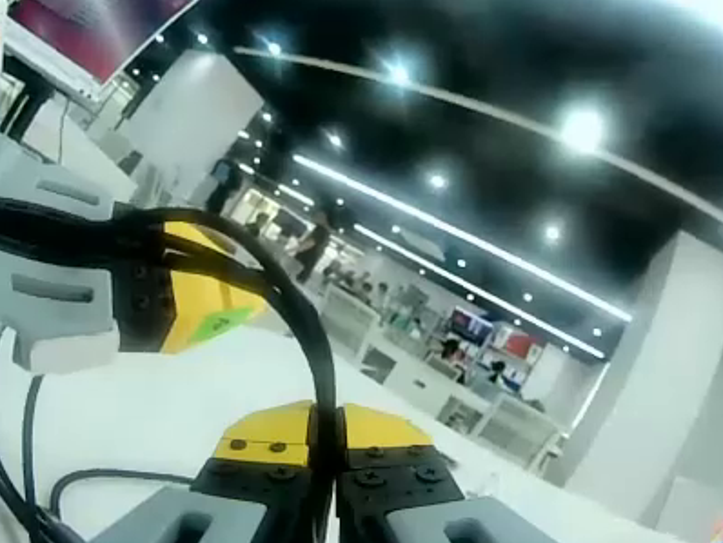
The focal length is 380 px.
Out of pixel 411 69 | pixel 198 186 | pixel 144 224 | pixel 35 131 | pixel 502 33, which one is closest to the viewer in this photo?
pixel 144 224

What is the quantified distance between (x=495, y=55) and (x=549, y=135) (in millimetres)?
695

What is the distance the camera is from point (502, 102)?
8.964 feet

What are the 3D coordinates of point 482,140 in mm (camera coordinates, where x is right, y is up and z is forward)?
(1161, 1208, 3375)

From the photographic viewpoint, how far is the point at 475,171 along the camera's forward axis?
152.56 inches

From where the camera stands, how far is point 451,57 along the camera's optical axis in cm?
257.7

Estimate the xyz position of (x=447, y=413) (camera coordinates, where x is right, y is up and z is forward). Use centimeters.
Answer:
(51.8, -86.1, 217.4)

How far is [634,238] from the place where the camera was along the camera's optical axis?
10.295ft

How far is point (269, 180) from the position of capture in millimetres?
4738

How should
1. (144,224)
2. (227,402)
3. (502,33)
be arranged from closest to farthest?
(144,224)
(227,402)
(502,33)

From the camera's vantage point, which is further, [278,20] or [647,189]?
[278,20]

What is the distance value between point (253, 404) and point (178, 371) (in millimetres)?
93

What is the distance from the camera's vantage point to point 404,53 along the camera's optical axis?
281.2cm

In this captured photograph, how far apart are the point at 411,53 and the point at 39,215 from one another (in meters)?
3.248

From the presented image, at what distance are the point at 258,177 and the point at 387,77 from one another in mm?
2413

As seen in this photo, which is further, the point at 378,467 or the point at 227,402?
the point at 227,402

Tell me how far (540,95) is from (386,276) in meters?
3.257

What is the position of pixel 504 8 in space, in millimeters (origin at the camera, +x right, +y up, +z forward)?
(949, 1635, 1912)

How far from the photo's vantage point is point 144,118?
11.934 ft

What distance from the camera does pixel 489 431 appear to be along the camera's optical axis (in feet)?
6.240

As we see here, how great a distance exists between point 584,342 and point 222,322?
5.842 meters

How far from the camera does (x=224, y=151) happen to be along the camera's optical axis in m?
4.362
